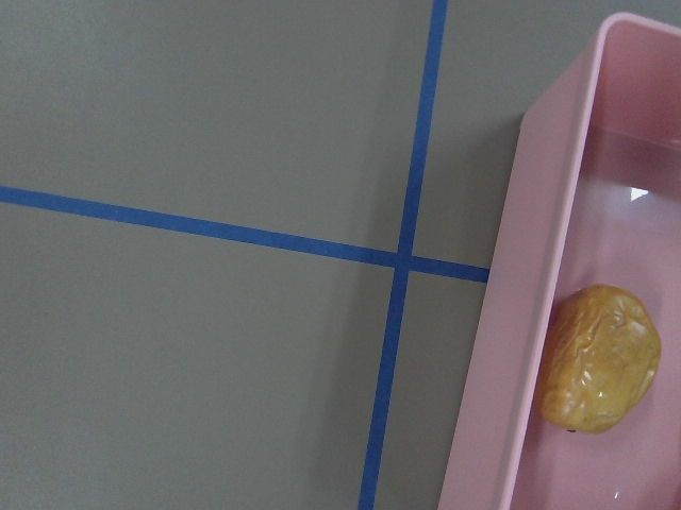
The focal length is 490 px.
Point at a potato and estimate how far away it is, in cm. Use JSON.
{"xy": [596, 356], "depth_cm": 29.6}
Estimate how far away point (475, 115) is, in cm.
33.8
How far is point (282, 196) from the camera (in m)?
0.323
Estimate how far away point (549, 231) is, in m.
0.248
